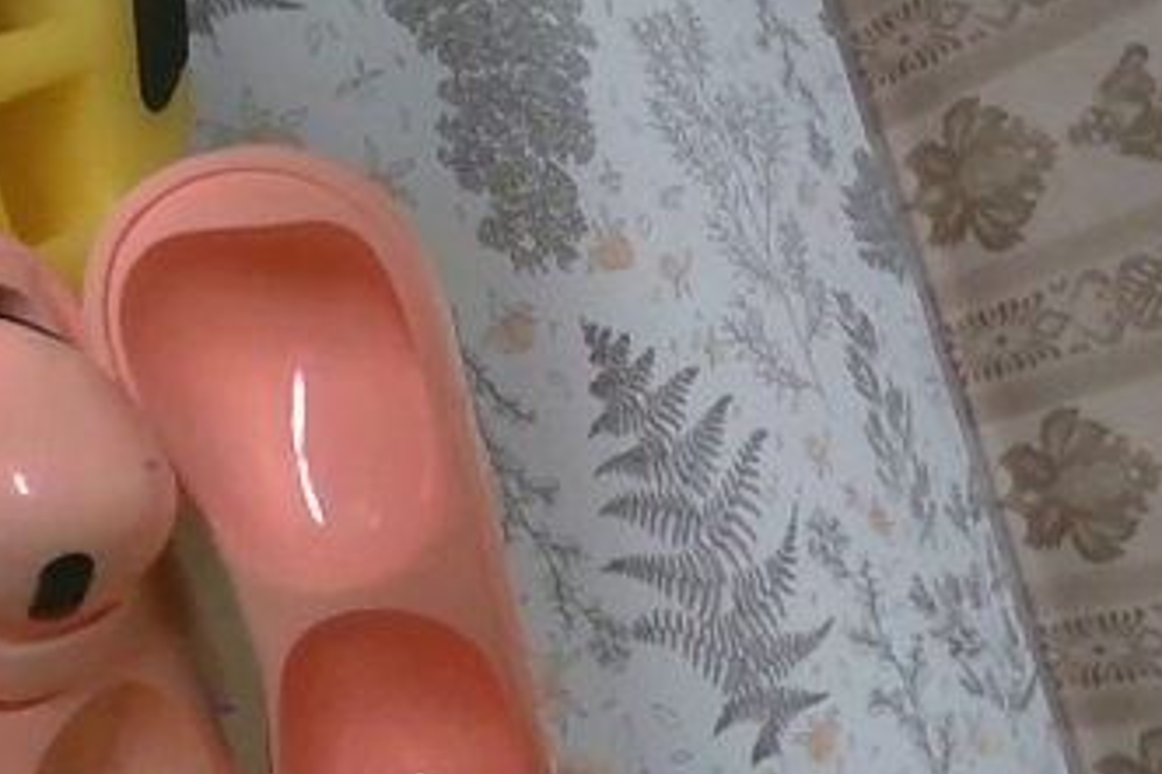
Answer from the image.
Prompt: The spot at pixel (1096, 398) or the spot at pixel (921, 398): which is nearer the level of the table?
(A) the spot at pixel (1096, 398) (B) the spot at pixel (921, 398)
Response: B

